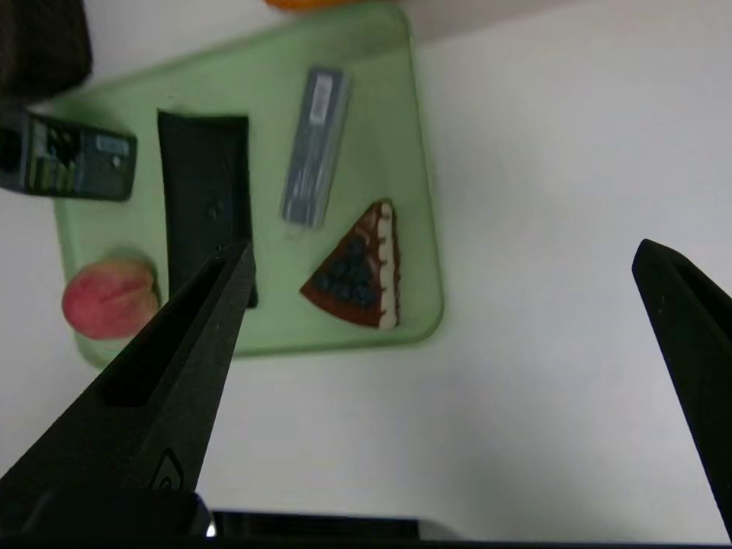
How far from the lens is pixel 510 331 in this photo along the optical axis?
358mm

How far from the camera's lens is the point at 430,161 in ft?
1.221

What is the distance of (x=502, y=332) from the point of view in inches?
14.18

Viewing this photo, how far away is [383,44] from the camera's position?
0.380 metres

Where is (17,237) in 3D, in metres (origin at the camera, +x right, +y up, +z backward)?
(-0.371, 0.039, -0.550)

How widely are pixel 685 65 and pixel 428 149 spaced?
0.582 ft

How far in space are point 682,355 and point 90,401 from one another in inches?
4.08

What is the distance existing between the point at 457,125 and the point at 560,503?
289 mm

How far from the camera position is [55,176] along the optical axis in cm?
40.7

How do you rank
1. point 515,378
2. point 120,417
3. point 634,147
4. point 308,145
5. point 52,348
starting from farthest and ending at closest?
1. point 52,348
2. point 308,145
3. point 515,378
4. point 634,147
5. point 120,417

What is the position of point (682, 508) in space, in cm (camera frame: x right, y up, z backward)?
(21.6, -16.0, -32.0)

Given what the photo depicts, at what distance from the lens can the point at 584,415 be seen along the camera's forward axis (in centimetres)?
34.1

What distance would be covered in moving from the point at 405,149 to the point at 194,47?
8.68 inches

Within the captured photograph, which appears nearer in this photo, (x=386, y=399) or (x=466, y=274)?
(x=466, y=274)

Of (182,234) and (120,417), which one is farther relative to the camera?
(182,234)

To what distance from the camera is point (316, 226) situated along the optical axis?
0.396 meters

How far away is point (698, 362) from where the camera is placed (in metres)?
0.086

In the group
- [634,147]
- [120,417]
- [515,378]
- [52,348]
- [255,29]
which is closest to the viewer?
[120,417]

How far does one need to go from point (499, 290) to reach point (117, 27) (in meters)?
0.430

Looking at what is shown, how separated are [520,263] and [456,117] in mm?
118

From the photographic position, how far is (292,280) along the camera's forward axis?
423 mm

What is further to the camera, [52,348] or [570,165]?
[52,348]

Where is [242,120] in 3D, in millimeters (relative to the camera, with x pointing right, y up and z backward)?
(-103, 129, -423)
